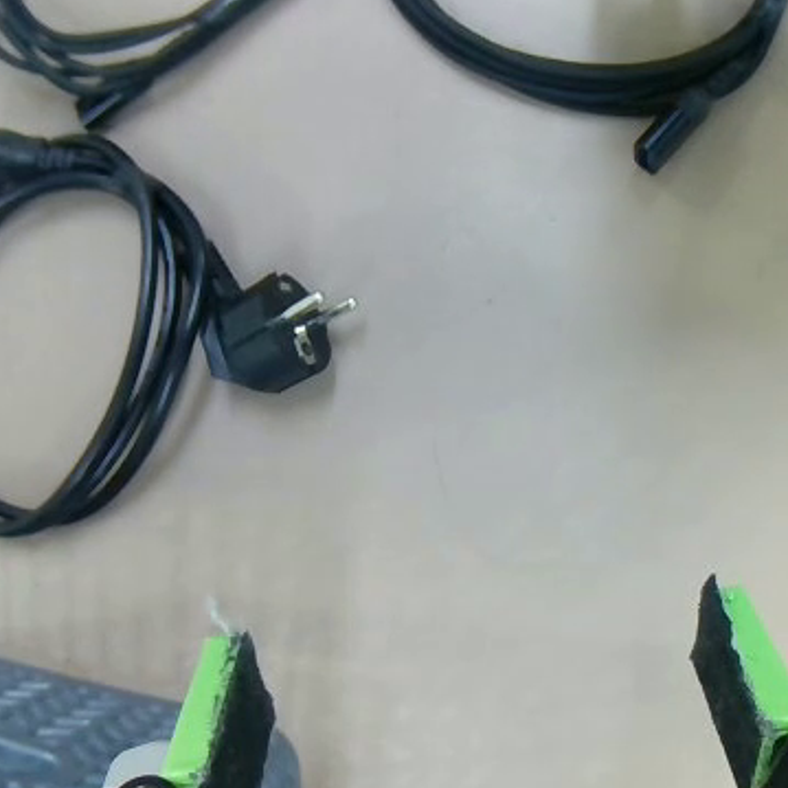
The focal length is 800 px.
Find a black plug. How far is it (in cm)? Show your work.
Location: (264, 334)
Edges: (245, 387), (284, 275)
Size in pixels = √((284 - 245)² + (387 - 275)²) = 119 px
Real size ≈ 4.0 cm
Depth = focal length · real size / size in pixels = 800 · 4.0 / 119 = 26.9 cm
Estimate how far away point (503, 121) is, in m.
0.28
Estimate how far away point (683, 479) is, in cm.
27.8
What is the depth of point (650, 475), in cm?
27.8
